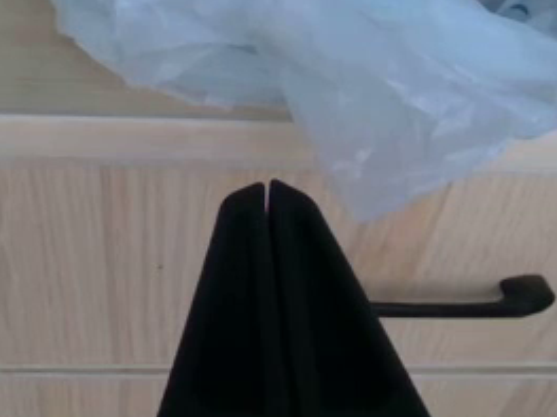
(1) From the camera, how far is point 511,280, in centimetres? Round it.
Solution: 34 cm
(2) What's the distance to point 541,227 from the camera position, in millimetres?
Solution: 321 mm
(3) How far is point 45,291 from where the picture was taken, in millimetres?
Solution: 314 mm
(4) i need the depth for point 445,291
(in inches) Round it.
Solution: 14 in
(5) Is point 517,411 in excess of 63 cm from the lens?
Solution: Nope
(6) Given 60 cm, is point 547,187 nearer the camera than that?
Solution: Yep
